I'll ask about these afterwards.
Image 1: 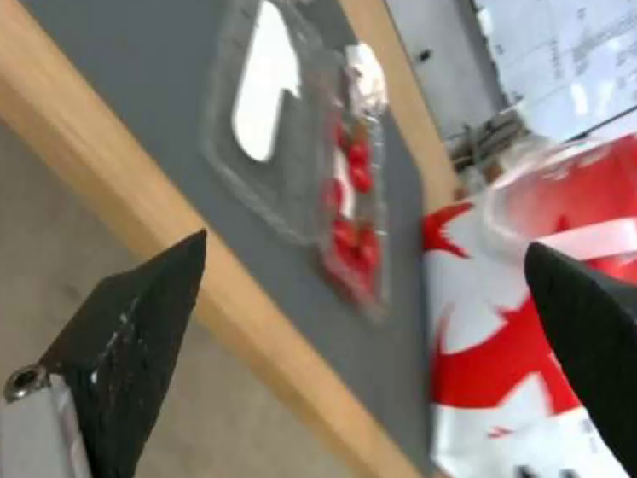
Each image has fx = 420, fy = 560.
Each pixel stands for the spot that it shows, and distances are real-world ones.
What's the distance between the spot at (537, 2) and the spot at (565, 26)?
22.6 cm

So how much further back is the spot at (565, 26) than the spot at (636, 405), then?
258.3 cm

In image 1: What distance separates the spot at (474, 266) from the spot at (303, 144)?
26.2 cm

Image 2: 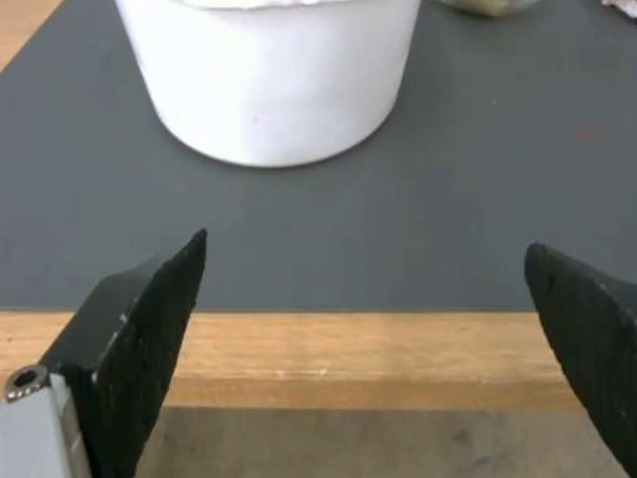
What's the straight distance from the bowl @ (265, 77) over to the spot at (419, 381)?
13.0 cm

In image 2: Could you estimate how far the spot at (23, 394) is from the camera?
7.4 cm

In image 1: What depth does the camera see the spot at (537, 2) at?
264.1 cm

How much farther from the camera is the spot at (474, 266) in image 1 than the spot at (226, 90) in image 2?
29.4 cm

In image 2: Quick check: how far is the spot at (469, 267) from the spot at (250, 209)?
12.4 cm

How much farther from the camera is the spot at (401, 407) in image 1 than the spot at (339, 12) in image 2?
21.8 cm

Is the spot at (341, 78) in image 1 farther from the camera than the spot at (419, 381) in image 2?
Yes

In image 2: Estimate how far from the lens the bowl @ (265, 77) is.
20.7 cm

